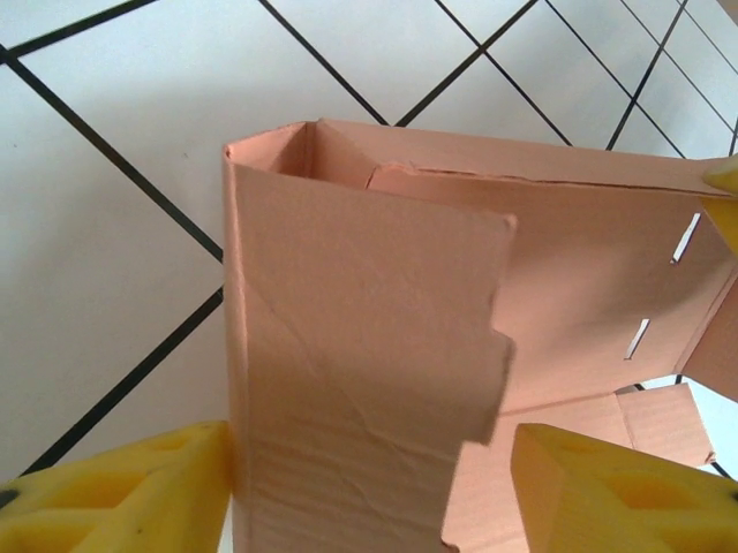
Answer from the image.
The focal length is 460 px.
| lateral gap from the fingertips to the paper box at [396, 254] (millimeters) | right: 3 |
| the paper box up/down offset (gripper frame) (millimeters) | up: 47 |
